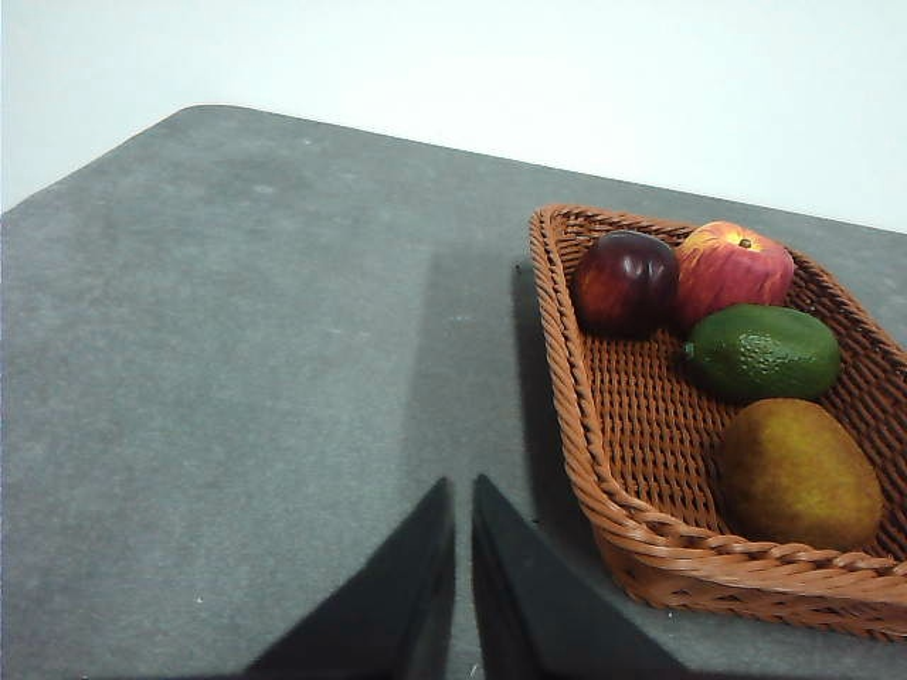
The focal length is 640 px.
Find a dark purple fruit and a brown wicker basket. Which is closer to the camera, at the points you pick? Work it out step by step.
Dark purple fruit: at (622, 281), depth ≈ 36.6 cm
Brown wicker basket: at (646, 544), depth ≈ 20.0 cm
Depths: 20.0 < 36.6
Closer to the camera: brown wicker basket
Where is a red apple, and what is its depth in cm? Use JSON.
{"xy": [730, 268], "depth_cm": 37.1}
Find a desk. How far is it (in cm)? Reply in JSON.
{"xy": [213, 369], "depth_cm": 31.5}
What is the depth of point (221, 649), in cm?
20.3
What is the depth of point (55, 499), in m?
0.237
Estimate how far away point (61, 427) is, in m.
0.266
